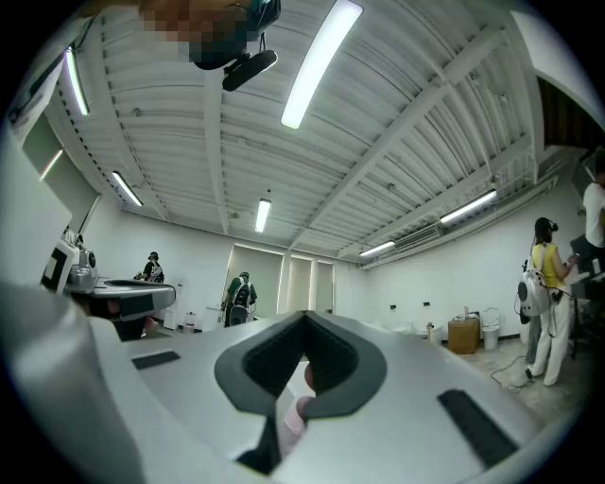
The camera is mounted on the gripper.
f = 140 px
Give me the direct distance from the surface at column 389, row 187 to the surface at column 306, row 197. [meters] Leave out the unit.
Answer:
1.48
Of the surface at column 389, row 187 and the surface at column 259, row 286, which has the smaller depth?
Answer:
surface at column 389, row 187
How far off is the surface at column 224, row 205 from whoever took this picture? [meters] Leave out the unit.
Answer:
2.70
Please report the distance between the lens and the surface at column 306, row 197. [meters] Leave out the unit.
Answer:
2.59
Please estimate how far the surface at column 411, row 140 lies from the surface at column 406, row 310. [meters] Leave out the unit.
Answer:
4.49
